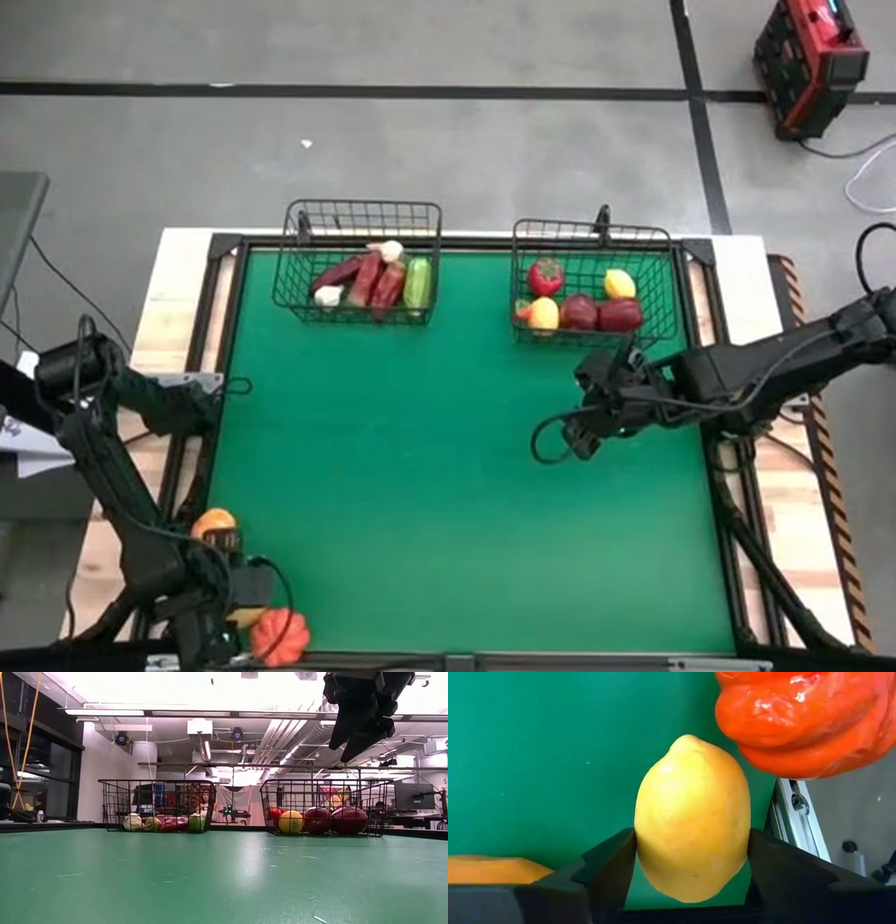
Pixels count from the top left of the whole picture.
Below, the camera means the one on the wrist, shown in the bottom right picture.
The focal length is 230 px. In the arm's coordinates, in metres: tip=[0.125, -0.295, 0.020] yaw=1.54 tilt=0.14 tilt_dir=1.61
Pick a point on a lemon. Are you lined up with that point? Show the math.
Lemon: pixel (692, 817)
Where the gripper would land: (694, 839)
Offset right in the image ~ -0.005 m
Offset up in the image ~ 0.020 m
Image right, in the arm's axes = (cos(yaw), sin(yaw)) = (cos(1.54), sin(1.54)) = (0.031, 1.000)
Image up, in the arm's axes = (-sin(yaw), cos(yaw)) = (-1.000, 0.031)
Move = offset right * image right + offset up * image up = -0.005 * (0.031, 1.000) + 0.020 * (-1.000, 0.031) = (-0.020, -0.004) m
Goal = tip + move = (0.125, -0.295) + (-0.020, -0.004) = (0.105, -0.299) m
Distance to move = sqrt((-0.020)**2 + (-0.004)**2) = 0.02040 m
Lined up (within 0.02 m)? 0.02040 >= 0.02, so no
